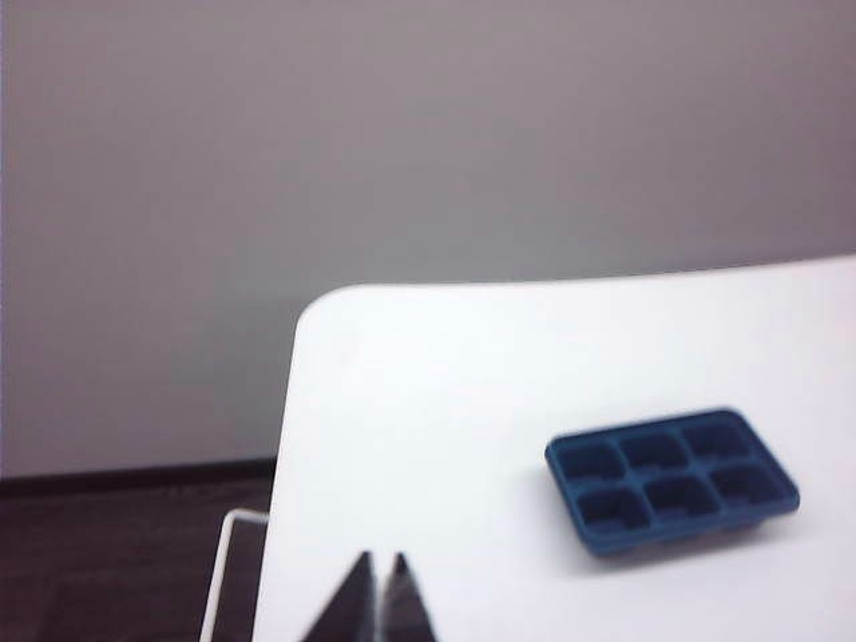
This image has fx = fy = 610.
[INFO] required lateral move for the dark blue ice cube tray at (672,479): right
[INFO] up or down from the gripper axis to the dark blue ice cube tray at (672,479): down
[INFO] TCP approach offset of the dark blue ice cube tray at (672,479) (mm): 165
